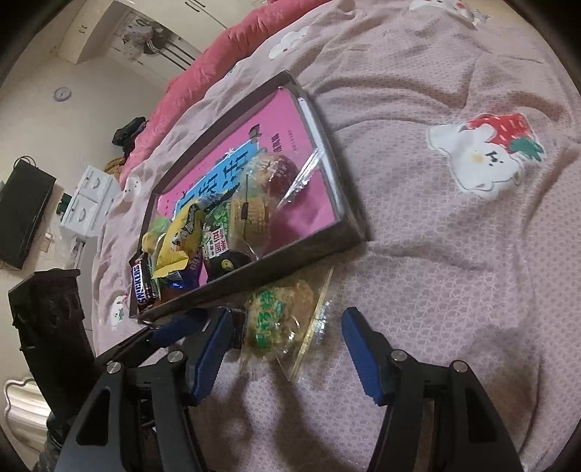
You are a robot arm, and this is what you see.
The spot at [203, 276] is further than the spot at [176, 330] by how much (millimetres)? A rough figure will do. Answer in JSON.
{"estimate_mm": 28}

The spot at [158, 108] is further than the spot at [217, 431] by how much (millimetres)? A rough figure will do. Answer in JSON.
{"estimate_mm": 583}

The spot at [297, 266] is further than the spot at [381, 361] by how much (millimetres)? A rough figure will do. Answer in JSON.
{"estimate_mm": 61}

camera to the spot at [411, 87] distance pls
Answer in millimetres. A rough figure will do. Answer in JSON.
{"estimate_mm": 120}

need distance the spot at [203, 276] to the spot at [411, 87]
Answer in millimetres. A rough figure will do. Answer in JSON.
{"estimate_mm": 249}

